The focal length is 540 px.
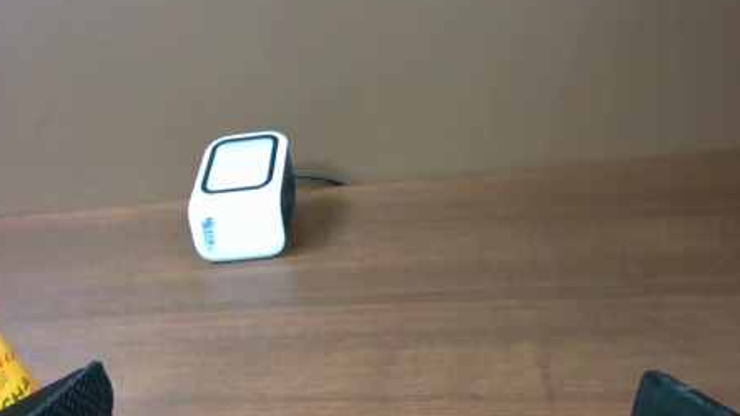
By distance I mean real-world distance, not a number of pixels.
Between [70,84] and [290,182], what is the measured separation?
0.30m

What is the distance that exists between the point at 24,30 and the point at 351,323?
0.51 meters

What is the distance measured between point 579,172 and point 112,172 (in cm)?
55.8

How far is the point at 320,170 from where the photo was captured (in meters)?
0.65

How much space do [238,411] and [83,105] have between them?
0.46 m

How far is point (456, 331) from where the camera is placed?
38.8 cm

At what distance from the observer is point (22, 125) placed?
0.65m

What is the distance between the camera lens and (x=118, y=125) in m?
0.64

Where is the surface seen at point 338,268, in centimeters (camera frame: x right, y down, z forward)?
(-2.8, 5.4, 48.5)

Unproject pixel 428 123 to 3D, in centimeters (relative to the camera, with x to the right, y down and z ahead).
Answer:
(6.6, -9.5, 60.7)

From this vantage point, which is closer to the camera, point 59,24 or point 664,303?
point 664,303

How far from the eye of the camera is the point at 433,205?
568 millimetres

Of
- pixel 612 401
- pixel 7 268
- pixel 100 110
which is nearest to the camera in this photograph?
pixel 612 401

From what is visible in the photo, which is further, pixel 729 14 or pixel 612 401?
pixel 729 14

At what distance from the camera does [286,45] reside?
1.904 feet

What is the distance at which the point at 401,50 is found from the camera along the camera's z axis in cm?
57.1

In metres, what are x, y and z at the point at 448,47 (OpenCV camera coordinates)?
(0.083, -0.170, 0.566)

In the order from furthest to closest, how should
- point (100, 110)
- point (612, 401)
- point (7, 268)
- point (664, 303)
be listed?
point (100, 110) → point (7, 268) → point (664, 303) → point (612, 401)

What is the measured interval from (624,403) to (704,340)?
0.08m

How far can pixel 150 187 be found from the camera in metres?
0.68

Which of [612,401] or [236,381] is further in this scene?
[236,381]

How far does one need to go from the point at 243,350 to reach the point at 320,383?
74 mm

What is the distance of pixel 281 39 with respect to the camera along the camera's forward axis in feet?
1.89
